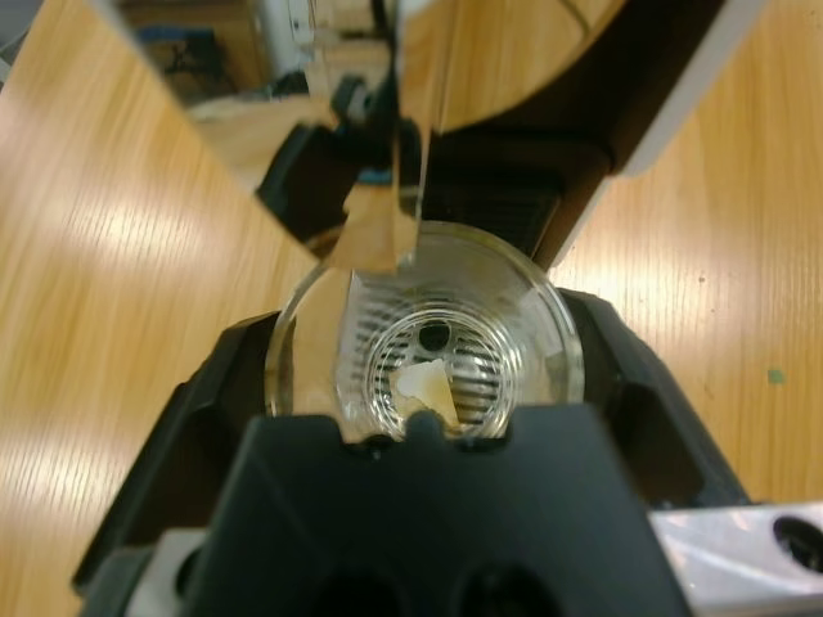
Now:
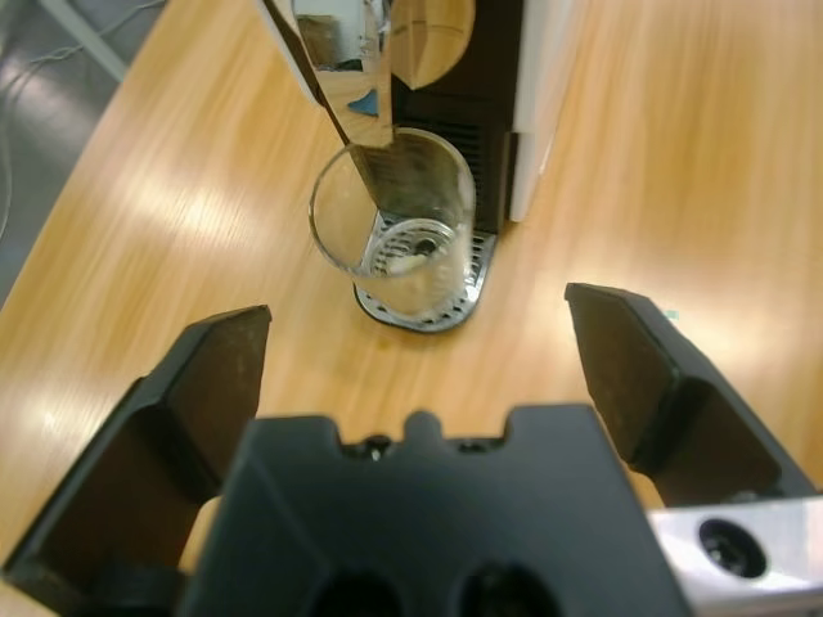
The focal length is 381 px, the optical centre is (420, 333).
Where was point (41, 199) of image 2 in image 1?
out of view
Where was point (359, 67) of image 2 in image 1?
moved
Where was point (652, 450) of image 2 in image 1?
on the gripper
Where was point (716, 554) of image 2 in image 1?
on the gripper
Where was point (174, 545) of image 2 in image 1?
on the gripper
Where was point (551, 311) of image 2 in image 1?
hidden
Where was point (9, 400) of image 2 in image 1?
out of view
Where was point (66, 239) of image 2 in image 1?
out of view
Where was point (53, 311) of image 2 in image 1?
out of view
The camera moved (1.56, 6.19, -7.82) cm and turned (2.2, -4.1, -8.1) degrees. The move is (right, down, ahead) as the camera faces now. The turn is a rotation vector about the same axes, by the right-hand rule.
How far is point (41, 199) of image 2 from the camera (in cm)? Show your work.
In image 1: out of view, so can't triangulate
Depth ≈ 142.7 cm
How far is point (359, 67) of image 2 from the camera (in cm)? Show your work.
In image 1: it moved, so can't triangulate
Depth ≈ 11.8 cm
